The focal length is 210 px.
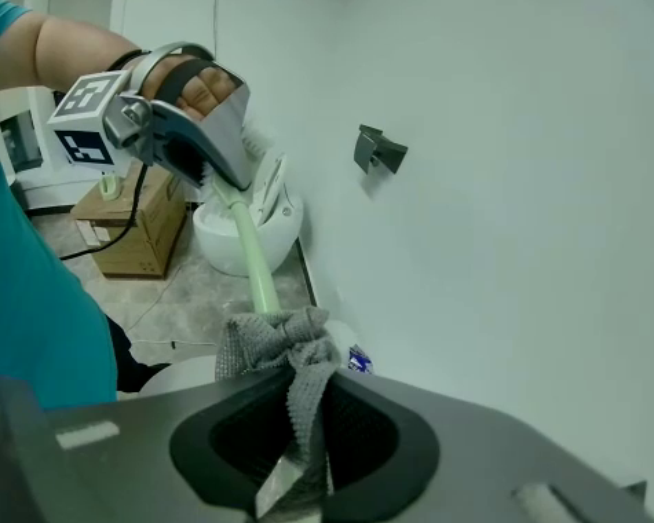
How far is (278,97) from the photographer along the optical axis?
1245 mm

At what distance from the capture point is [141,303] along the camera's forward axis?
1.096m

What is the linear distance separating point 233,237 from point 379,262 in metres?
0.804

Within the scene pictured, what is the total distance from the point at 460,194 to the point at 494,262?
0.183 m

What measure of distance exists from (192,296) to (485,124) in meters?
1.636

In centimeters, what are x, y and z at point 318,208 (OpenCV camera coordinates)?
(-5.3, -34.8, 134.4)

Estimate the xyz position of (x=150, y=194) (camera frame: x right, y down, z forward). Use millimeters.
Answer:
(-1078, -418, 1012)

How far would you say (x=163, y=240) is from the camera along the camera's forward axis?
1.226 meters

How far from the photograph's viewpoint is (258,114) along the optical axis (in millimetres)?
1307

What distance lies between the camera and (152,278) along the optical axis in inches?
48.66

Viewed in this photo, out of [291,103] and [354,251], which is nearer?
[354,251]

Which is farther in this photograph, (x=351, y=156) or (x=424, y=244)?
(x=351, y=156)

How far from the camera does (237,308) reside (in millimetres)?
1253

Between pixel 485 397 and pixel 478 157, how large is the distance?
53.7 centimetres

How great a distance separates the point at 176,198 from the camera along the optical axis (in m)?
1.391

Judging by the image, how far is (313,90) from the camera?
1.253 meters

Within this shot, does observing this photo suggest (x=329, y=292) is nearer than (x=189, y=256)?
Yes
